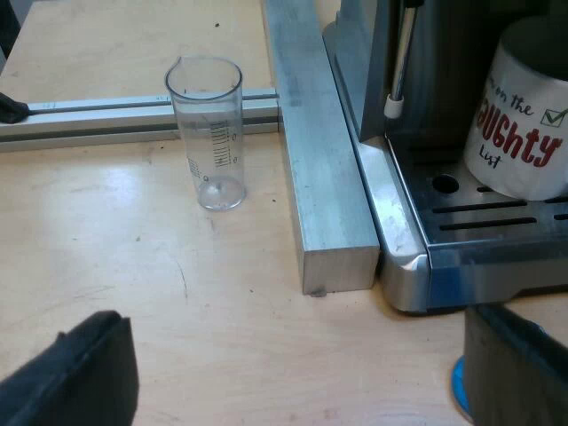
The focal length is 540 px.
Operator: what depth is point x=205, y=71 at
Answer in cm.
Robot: About 38.9 cm.
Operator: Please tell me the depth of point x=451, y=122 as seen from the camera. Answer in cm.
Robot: The camera is 41.0 cm from point x=451, y=122.
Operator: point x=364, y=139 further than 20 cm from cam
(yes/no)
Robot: Yes
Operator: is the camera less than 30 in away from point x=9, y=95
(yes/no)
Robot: Yes
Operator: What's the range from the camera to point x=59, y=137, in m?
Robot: Somewhere near 0.484 m.
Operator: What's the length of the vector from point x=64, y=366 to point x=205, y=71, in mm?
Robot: They're about 328 mm apart.
